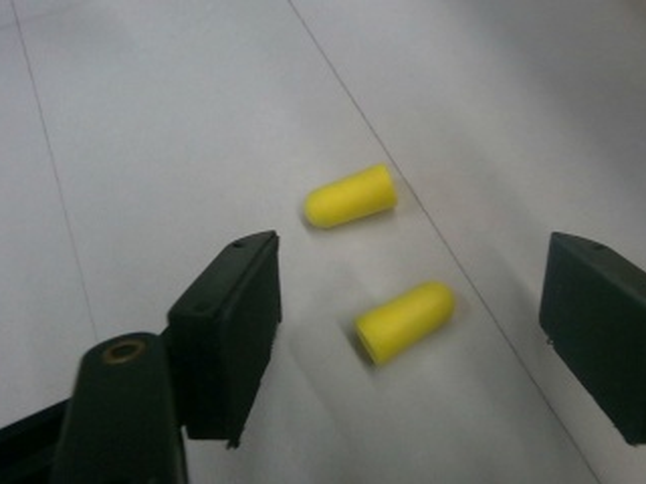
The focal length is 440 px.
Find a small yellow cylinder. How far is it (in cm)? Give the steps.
Location: (410, 317)
Edge pixels: (363, 344), (452, 297)
Size in the image = √((452 − 363)² + (344 − 297)²) = 101 px
Actual size ≈ 2.4 cm
Distance from the camera = focal length × actual size / size in the image = 440 × 2.4 / 101 = 10.5 cm
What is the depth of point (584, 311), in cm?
7.9
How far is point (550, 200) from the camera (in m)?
0.124
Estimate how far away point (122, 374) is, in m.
0.058
